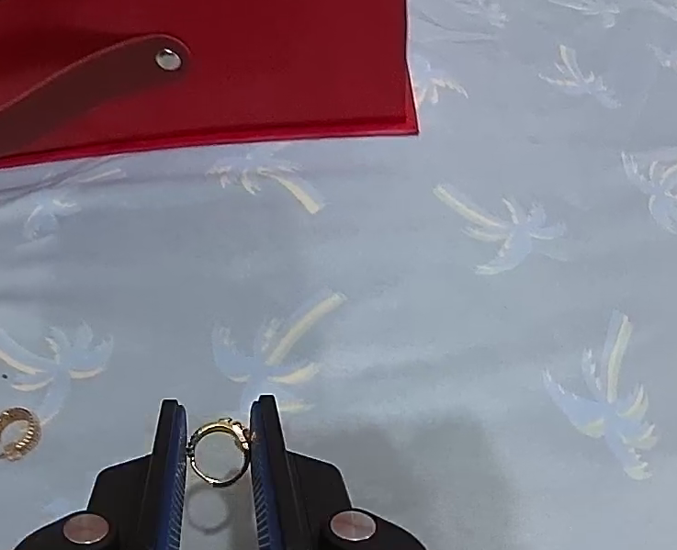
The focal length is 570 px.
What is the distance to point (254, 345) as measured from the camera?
0.179 meters

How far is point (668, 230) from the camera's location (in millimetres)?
201

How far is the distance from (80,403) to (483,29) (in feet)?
0.922

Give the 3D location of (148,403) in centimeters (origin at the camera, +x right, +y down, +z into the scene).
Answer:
(-5.8, 4.0, 16.6)

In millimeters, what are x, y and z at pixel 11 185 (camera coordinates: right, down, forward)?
(-156, -45, 240)

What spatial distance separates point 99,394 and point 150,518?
0.352ft

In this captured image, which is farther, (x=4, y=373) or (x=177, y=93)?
(x=177, y=93)

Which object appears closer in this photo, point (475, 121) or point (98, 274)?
point (98, 274)

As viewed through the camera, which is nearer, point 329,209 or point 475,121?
point 329,209

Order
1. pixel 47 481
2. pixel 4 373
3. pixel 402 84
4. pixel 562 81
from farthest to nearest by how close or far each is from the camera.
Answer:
pixel 562 81
pixel 402 84
pixel 4 373
pixel 47 481

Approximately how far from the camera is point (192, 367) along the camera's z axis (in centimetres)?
17.5

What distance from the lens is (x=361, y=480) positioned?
0.150 m

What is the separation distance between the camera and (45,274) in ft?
0.667

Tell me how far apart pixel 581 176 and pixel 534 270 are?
58 mm

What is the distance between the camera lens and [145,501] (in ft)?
0.254

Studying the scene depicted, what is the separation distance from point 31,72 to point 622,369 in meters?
0.254

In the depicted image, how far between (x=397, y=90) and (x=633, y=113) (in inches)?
4.94

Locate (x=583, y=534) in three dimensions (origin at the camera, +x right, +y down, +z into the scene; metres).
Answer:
(0.071, 0.069, 0.135)

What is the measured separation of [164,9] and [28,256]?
0.377ft

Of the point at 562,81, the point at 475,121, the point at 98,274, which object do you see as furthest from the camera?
the point at 562,81

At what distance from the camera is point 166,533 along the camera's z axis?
2.84 inches

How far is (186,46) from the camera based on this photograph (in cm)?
20.5

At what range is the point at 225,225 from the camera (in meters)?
0.214
